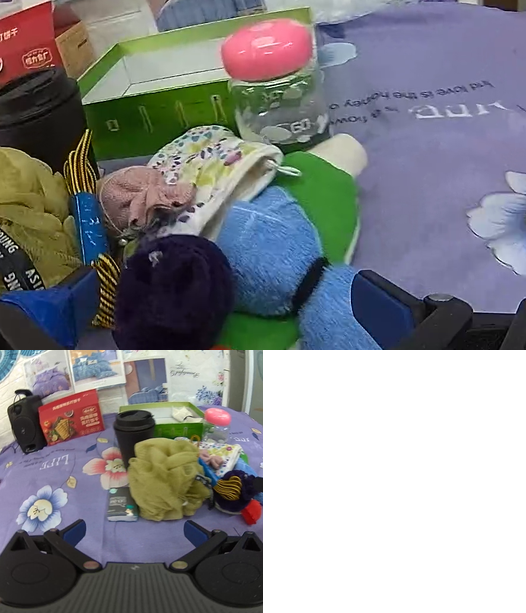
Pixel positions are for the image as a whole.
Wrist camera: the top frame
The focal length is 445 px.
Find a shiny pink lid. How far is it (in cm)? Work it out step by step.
Position in the image: (265, 45)
Opposite edges: (223, 63), (312, 37)
Span in pixels = sqrt((312 - 223)^2 + (63 - 37)^2) = 93 px
Physical span: about 6.5 cm
Distance = focal length * physical span / span in pixels = 445 * 6.5 / 93 = 31.1 cm
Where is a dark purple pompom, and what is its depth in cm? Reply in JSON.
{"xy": [172, 302], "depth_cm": 17.6}
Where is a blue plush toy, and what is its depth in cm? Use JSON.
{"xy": [271, 258], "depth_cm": 20.8}
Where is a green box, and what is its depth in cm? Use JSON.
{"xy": [163, 121], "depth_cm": 42.5}
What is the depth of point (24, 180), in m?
0.228
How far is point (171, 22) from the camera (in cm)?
66.9
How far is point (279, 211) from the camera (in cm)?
23.2
